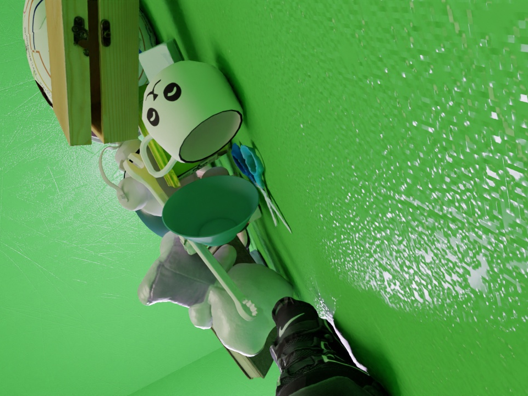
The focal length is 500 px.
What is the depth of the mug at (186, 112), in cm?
48.7
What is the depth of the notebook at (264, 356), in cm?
85.0
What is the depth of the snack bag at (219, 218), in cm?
70.1
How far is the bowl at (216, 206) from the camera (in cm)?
62.8
